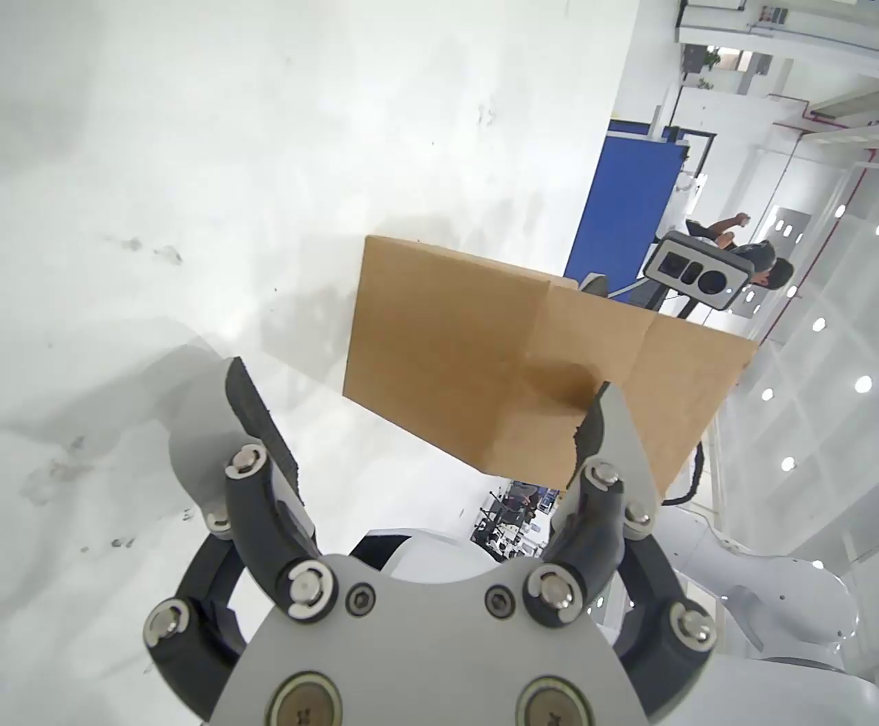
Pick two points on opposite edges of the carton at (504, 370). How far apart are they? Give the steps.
Physical size ≈ 15.7 cm
Edges: (352, 333), (710, 421)
Size in pixels = √((710 − 352)² + (421 − 333)²) = 369 px
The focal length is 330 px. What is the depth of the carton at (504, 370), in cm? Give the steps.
Depth = focal length × physical size ÷ size in pixels = 330 × 15.7 ÷ 369 = 14.0 cm
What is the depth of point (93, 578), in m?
0.092
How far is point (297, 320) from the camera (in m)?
0.126
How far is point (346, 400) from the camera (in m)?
0.174
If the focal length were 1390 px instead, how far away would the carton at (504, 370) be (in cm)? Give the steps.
Depth = focal length × physical size ÷ size in pixels = 1390 × 15.7 ÷ 369 = 59.1 cm
